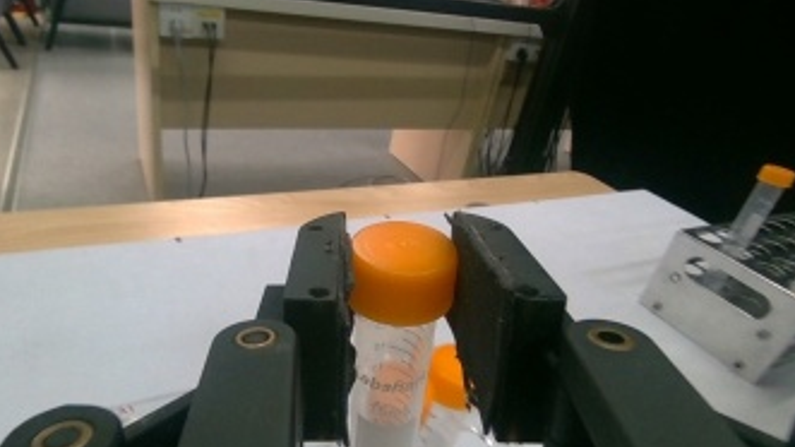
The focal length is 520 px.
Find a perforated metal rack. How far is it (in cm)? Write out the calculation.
Position in the image: (719, 294)
Opposite edges: (743, 250), (759, 379)
Size in pixels = √((759 - 743)² + (379 - 250)²) = 130 px
Actual size ≈ 9.4 cm
Depth = focal length × actual size / size in pixels = 520 × 9.4 / 130 = 37.6 cm
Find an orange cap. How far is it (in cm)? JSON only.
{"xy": [404, 253], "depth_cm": 10.0}
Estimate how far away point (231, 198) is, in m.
0.535
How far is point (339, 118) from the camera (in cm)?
170.8
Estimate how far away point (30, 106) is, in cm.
243.8
